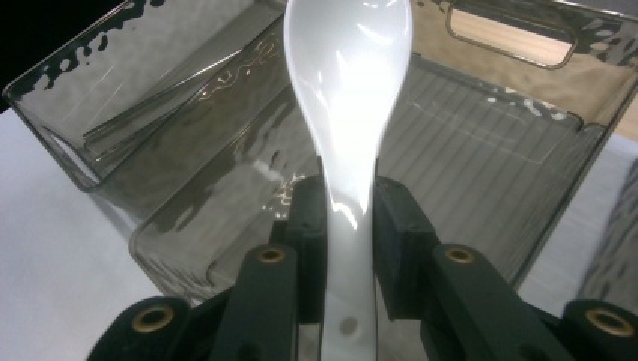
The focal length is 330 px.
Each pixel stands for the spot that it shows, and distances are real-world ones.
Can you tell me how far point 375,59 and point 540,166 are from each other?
19.1cm

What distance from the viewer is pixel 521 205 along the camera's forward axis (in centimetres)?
21.1

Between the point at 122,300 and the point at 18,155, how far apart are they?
21.4 centimetres

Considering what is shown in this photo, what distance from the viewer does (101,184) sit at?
18.6 centimetres

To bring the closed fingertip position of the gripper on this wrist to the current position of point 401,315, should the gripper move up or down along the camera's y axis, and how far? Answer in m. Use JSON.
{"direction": "down", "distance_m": 0.024}

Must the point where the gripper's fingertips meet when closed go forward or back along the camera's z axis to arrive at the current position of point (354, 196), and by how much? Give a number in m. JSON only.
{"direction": "back", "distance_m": 0.028}

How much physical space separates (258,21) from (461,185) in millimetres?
276

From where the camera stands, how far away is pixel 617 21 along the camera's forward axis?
0.593 feet

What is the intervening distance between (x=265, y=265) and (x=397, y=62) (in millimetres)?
65

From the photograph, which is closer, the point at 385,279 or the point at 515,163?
the point at 385,279

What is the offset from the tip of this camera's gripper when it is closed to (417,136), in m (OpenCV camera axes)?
(0.067, -0.041, 0.139)

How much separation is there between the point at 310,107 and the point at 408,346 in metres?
0.160

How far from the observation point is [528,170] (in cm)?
22.2

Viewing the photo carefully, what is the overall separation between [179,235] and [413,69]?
22.6cm

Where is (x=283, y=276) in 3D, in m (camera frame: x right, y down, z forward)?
(-0.007, 0.018, 0.061)

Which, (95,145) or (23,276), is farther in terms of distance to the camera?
(95,145)

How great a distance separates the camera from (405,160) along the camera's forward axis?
243mm

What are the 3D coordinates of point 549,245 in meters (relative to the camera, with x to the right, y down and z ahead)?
(0.143, 0.040, 0.200)

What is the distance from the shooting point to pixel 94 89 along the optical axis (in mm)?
296

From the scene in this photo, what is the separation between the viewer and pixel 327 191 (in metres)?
0.085

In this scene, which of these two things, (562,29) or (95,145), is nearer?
(562,29)

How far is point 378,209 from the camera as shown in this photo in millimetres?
82

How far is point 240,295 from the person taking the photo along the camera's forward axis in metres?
0.056

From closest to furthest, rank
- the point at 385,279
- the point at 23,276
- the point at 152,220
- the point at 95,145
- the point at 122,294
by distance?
the point at 385,279
the point at 152,220
the point at 122,294
the point at 23,276
the point at 95,145

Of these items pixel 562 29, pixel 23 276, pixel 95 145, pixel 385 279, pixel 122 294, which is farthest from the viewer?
pixel 95 145

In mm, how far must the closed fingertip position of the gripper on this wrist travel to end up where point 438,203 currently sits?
133

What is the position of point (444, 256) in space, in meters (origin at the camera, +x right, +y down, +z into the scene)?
(0.026, 0.016, 0.067)
